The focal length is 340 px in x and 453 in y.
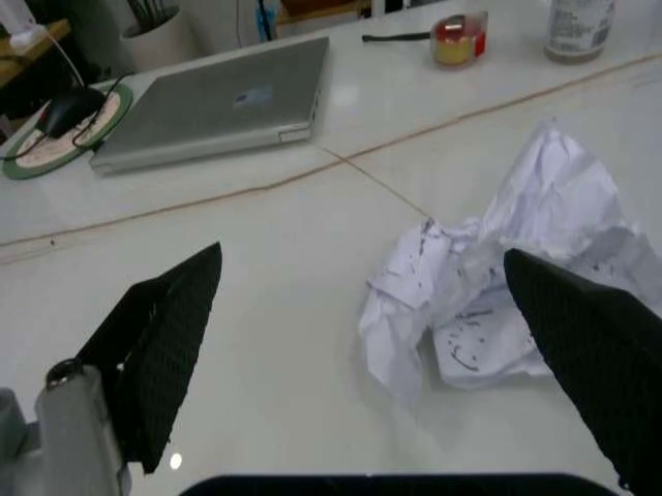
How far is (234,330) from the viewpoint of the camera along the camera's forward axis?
0.847 feet

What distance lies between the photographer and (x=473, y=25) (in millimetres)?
386

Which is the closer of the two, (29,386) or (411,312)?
(411,312)

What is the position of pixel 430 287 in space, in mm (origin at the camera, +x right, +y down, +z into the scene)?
(66, 17, 213)

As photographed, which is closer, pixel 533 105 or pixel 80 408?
pixel 80 408

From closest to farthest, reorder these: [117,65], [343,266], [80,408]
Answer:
[80,408]
[343,266]
[117,65]

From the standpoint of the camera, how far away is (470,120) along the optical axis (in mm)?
333

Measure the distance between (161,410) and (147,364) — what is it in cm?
1.1

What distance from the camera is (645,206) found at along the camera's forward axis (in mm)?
236

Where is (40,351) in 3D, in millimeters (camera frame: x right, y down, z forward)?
(-253, 67, 293)

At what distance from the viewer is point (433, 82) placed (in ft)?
1.268

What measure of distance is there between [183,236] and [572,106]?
387mm

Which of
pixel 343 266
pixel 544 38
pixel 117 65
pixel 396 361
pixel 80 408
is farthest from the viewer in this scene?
pixel 117 65

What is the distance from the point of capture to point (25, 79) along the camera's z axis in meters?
1.110

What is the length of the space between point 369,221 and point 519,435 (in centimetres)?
16.0

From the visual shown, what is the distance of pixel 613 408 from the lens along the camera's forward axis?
0.248ft

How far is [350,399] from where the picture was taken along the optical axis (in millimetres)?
210

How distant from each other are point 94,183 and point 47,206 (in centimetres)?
6.5

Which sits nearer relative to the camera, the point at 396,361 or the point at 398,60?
the point at 396,361

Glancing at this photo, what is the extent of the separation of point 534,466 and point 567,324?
11.5 cm

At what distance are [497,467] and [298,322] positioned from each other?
14.1cm

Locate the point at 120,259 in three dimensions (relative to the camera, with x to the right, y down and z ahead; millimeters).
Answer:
(-210, 7, 338)

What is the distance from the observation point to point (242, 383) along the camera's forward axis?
232mm
